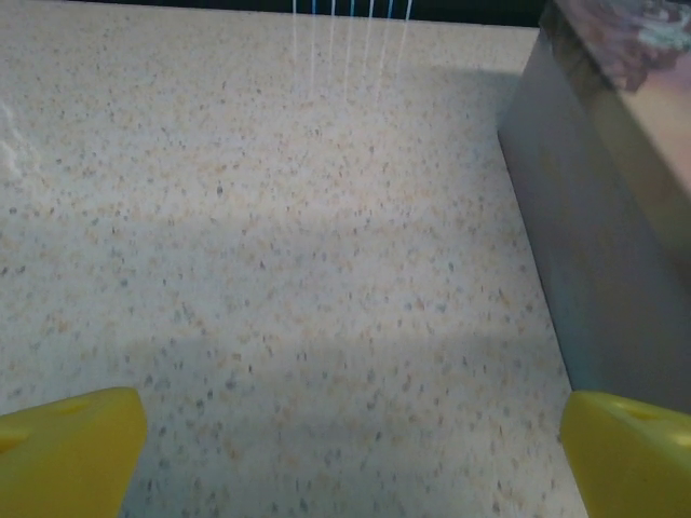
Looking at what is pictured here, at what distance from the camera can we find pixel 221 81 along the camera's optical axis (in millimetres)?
300

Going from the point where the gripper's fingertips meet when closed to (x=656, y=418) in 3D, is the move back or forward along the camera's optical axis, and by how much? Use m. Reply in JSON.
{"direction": "back", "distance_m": 0.018}

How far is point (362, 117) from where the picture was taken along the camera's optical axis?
0.28 metres

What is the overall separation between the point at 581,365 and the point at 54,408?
17.1cm

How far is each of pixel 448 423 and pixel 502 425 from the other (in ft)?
0.07

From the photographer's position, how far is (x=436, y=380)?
0.17m

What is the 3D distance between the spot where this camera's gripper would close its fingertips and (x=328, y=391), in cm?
6.9

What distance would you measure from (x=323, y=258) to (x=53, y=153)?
0.17m

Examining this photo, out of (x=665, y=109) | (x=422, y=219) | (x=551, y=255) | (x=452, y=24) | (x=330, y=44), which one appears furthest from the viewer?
(x=452, y=24)

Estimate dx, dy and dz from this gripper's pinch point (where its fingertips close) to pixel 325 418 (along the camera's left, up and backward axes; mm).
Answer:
(9, -24, -60)

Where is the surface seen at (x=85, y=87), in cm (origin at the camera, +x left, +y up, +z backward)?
(17.7, 11.6, -28.3)

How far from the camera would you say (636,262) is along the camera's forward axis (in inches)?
5.35

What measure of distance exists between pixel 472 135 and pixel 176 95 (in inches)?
7.94

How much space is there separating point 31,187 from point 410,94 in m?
0.24

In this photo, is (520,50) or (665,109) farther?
(520,50)

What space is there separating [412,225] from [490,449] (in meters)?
0.11

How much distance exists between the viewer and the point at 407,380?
0.540 ft

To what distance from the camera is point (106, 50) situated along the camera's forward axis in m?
0.32

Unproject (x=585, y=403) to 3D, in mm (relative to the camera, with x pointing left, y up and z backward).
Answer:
(-49, -29, -85)

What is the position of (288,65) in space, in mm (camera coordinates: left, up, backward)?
(44, 149, -323)

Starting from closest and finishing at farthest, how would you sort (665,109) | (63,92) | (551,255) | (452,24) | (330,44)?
(665,109)
(551,255)
(63,92)
(330,44)
(452,24)

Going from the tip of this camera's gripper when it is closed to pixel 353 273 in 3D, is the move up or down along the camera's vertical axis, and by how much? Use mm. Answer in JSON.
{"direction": "up", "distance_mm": 27}

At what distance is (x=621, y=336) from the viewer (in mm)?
141

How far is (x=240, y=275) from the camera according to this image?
0.19 m

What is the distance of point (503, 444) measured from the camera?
5.95 inches

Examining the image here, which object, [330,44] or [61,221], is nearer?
[61,221]

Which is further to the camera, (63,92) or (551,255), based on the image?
(63,92)
